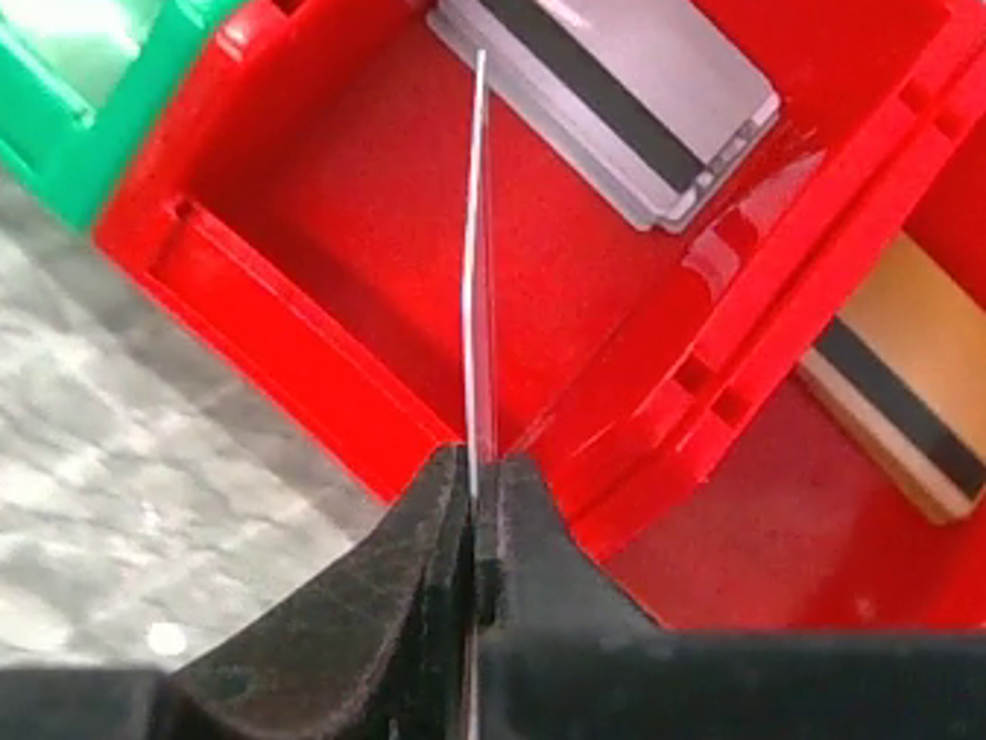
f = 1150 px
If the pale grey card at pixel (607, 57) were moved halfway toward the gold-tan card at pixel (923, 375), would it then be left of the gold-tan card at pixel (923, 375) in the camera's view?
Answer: yes
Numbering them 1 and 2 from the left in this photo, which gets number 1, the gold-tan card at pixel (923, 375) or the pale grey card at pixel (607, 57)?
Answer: the pale grey card
